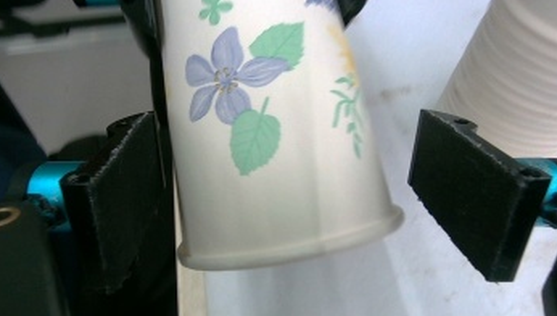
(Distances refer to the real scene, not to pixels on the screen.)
Determine the distance from the spot at (288, 112) to the spot at (136, 95). Round it. 113 cm.
Which is further into the scene, the spot at (432, 124) or the spot at (379, 270)? The spot at (379, 270).
Distance of the spot at (538, 195) from camera < 10 cm? Yes.
Please report the distance between the lens and the cup near (272, 120). Round it. 9 cm.
Depth estimate for the spot at (235, 273), please. Round it. 19 cm.
If you measured straight from the spot at (227, 28) to the cup near (272, 120) with a ruler, what would you get? Round it. 3 cm.
What is the true 3D distance from the spot at (235, 273) to the spot at (379, 270)? Round it. 8 cm.
